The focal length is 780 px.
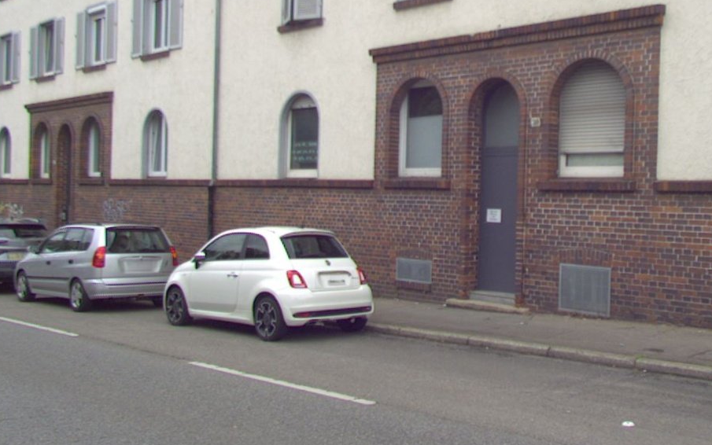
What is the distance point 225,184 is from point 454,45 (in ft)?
23.9

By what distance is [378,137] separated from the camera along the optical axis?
572 inches

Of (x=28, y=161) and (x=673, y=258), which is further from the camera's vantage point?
(x=28, y=161)

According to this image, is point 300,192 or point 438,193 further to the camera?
point 300,192

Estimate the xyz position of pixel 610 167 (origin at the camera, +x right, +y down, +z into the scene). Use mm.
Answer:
(3733, -793, 11151)

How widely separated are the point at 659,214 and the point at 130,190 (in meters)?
15.3

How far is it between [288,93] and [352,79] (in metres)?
2.04

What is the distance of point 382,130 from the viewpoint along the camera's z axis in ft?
47.2

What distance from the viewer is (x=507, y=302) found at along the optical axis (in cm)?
1239

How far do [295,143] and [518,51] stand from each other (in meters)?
6.47

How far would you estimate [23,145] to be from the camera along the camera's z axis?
27.5 metres

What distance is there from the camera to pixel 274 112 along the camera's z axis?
17.0 meters

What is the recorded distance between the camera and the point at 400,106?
14.3 m

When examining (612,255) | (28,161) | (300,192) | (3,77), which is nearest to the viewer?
(612,255)

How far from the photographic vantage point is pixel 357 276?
11044 mm

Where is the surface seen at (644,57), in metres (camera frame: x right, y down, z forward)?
(4.00, -2.22, 10.45)

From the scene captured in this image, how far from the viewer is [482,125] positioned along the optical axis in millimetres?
13038

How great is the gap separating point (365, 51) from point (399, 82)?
127cm

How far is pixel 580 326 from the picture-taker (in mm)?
10583

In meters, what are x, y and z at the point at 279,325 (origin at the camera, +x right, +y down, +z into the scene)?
(-0.95, 1.29, 10.39)

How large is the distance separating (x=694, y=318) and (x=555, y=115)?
3609 mm

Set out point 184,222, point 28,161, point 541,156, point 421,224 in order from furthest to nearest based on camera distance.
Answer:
point 28,161 → point 184,222 → point 421,224 → point 541,156

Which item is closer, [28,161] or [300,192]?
[300,192]
